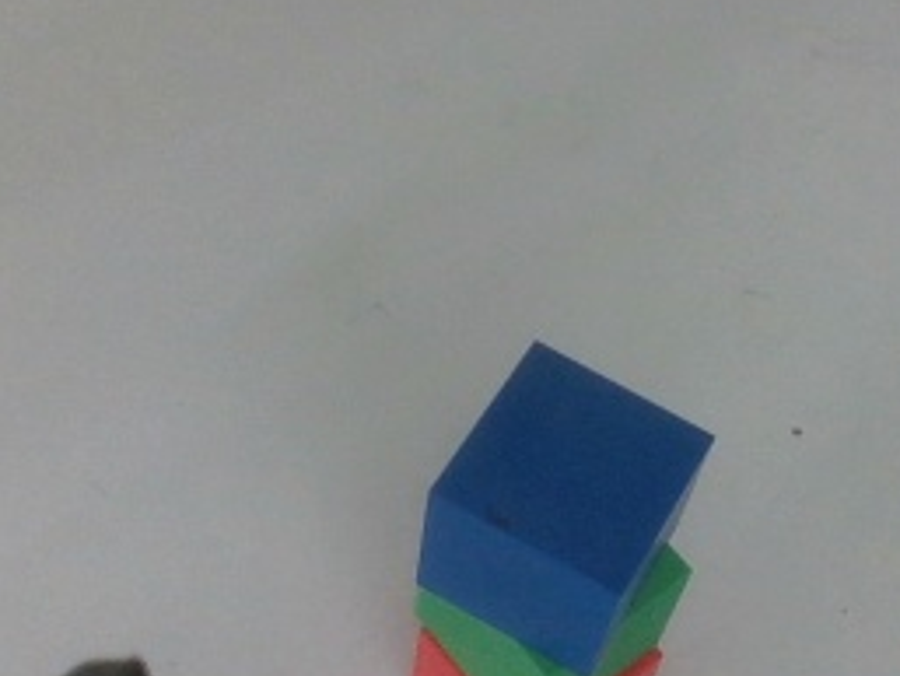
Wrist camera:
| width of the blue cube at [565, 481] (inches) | 2.0 |
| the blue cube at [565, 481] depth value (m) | 0.369 |
